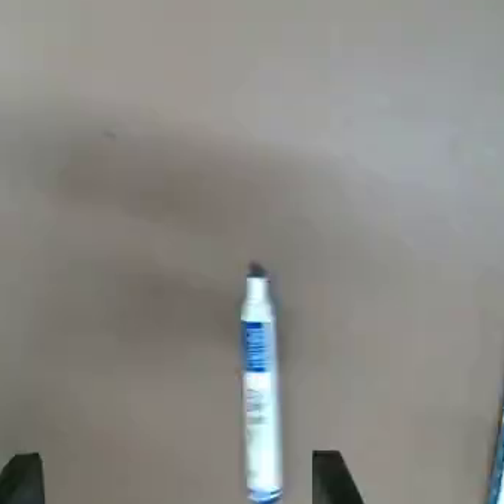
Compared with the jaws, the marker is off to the right.
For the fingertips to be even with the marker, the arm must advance 154 millimetres.
